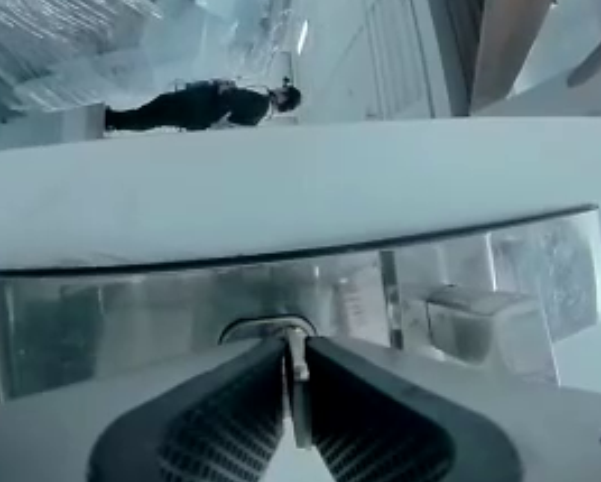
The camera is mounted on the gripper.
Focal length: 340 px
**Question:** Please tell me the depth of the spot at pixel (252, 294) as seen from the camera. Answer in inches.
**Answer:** The spot at pixel (252, 294) sits about 6 inches away.

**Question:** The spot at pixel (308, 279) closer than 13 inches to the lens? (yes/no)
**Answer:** yes

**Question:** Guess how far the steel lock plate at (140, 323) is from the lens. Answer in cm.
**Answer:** It's roughly 14 centimeters from the lens.

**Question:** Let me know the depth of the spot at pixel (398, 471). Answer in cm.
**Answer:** About 8 centimeters from the camera.

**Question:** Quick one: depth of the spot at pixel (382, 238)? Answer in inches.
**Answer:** 6 inches, roughly.

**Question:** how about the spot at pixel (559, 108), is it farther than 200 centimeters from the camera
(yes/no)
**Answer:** no

